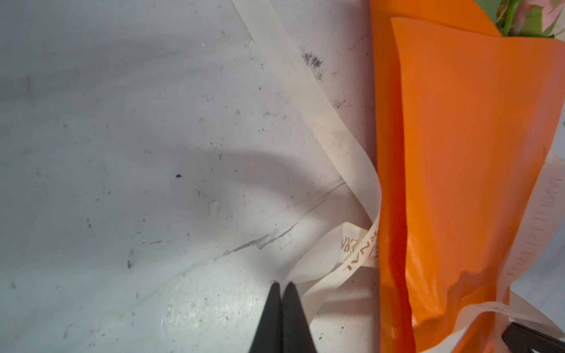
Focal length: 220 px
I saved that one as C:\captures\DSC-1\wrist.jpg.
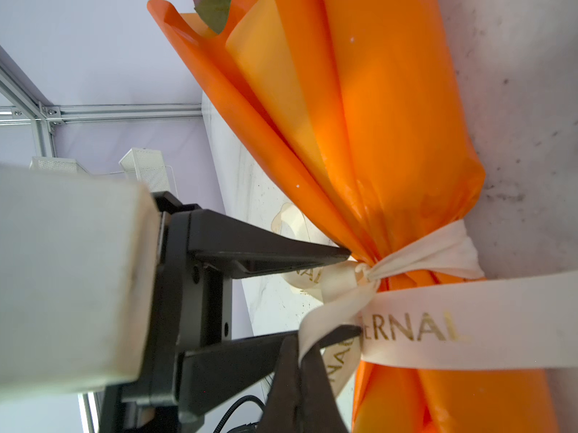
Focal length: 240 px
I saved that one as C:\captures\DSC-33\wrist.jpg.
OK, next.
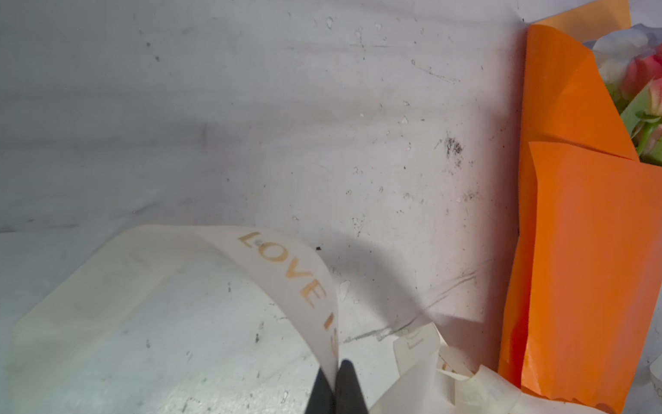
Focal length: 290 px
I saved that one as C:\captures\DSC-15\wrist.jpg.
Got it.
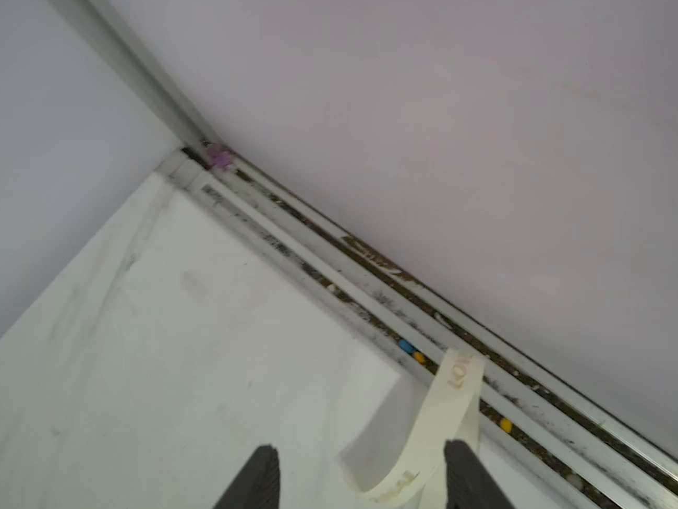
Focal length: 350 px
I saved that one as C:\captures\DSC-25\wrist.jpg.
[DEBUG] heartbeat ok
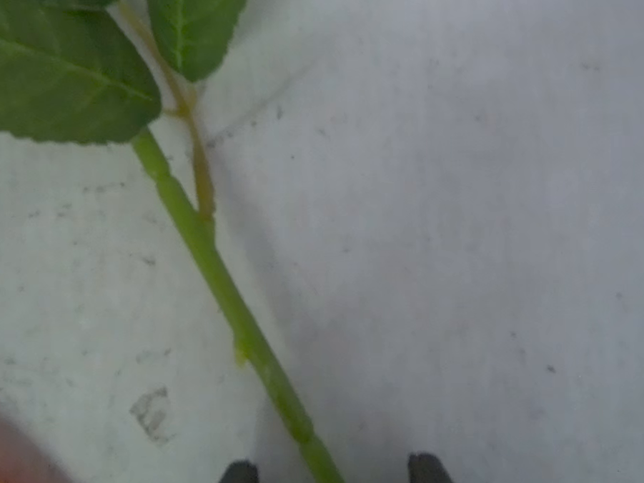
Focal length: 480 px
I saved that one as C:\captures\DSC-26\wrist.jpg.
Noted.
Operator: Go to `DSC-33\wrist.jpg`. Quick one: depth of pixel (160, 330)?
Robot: 9.8 cm
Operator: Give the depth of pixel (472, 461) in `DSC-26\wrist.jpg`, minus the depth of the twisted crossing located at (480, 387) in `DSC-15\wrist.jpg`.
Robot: -9.5 cm
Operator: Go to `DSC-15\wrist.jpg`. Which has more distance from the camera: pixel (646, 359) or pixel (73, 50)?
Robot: pixel (646, 359)
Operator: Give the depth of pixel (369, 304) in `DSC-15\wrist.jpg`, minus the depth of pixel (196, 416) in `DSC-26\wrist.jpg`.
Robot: 7.3 cm
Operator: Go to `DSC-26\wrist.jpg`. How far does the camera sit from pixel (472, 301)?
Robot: 9.9 cm
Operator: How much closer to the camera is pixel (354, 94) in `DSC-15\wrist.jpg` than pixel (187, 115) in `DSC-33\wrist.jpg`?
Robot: 59.4 cm
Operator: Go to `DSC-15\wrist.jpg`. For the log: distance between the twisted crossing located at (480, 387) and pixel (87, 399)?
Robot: 21.9 cm
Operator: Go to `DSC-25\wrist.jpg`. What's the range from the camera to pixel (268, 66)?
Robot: 19.2 cm
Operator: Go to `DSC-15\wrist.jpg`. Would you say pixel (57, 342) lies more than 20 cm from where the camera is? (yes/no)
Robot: no
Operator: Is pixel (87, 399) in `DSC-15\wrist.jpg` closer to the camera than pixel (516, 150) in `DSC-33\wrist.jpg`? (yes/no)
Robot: no
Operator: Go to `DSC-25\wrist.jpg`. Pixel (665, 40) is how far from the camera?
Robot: 6.6 cm
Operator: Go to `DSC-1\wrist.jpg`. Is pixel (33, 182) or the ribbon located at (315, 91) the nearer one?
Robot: pixel (33, 182)
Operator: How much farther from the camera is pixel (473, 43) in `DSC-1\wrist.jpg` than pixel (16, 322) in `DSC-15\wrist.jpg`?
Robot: 4.6 cm
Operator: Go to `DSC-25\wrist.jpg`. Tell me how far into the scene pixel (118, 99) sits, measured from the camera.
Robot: 35.7 cm
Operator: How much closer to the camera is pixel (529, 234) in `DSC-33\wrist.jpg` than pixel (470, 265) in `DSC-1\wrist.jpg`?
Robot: 9.5 cm
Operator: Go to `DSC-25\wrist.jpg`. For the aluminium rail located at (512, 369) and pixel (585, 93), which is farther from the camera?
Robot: the aluminium rail located at (512, 369)
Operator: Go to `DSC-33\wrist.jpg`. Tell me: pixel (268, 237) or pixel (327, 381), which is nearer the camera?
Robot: pixel (327, 381)
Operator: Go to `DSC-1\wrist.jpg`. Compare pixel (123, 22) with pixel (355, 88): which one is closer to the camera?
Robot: pixel (123, 22)
